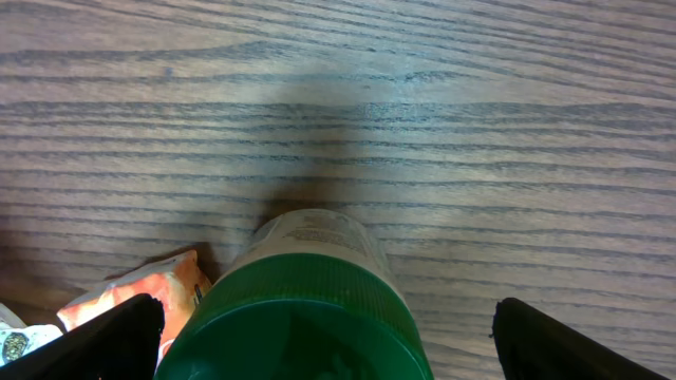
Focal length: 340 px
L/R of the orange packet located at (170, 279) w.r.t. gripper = left
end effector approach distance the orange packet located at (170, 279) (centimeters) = 3
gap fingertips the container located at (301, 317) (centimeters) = 3
